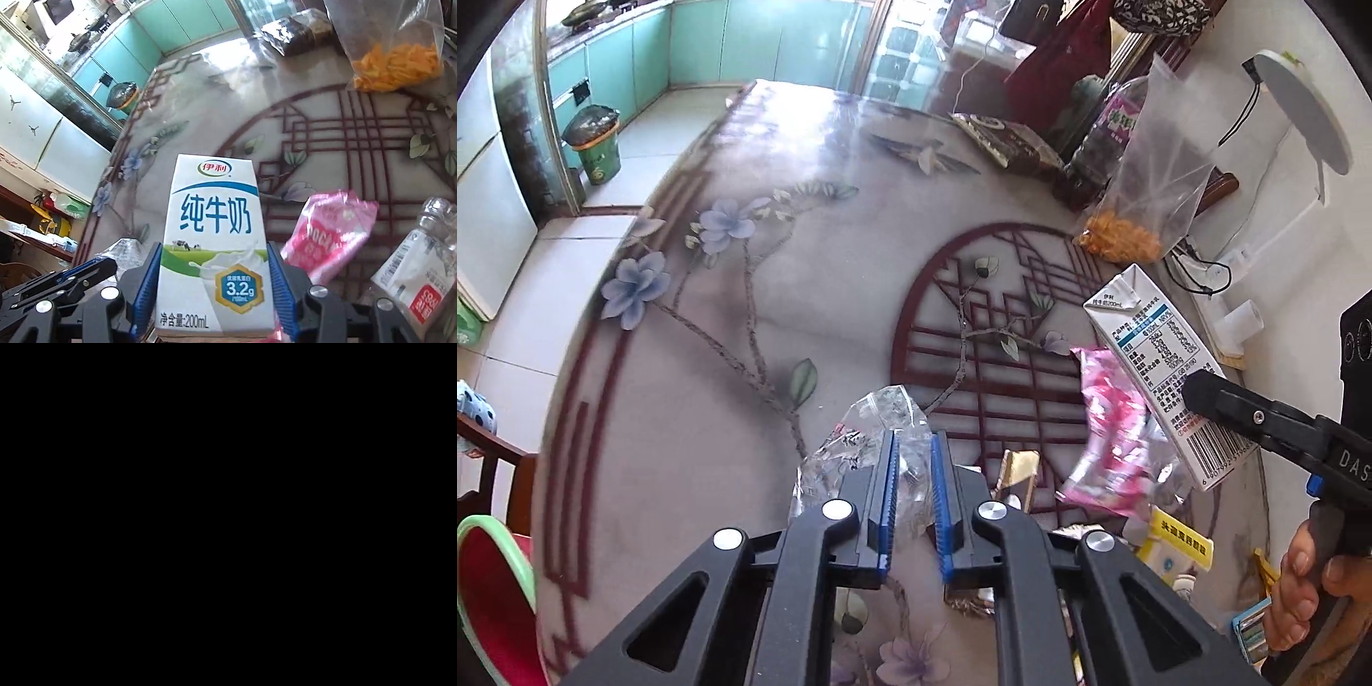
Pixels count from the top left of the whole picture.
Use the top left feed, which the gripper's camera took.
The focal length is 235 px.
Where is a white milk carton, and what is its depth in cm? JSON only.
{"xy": [214, 242], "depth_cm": 10.9}
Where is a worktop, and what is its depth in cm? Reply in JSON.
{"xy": [331, 132], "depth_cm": 25.0}
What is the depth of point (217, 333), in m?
0.083
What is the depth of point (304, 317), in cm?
6.8
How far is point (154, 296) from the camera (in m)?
0.093
